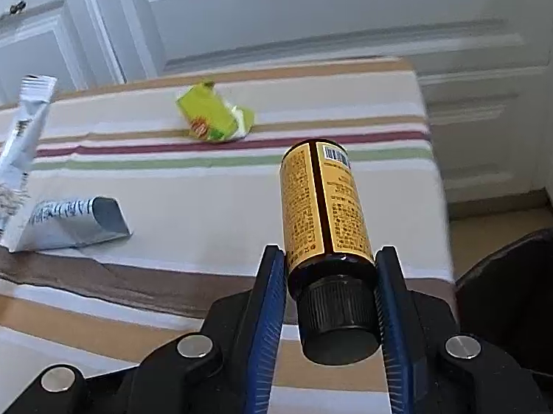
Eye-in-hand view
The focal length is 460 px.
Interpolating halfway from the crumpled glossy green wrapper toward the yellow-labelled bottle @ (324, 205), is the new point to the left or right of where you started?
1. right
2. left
1.

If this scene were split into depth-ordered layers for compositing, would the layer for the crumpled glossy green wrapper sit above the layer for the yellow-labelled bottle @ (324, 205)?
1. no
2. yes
1.

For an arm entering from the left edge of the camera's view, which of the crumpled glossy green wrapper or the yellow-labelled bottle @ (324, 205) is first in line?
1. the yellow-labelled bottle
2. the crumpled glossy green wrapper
2.

